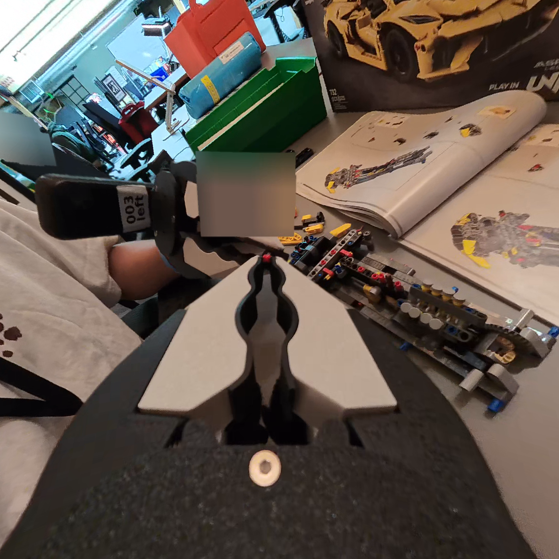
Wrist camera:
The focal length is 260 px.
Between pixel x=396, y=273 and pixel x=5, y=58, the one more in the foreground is pixel x=396, y=273.
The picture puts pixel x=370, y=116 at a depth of 47.7 centimetres.
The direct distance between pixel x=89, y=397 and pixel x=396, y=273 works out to 25.9 centimetres.
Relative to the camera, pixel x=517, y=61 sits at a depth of 30.3 centimetres.
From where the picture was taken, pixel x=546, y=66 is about 29.0 centimetres away.
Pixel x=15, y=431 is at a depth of 19.6 centimetres.
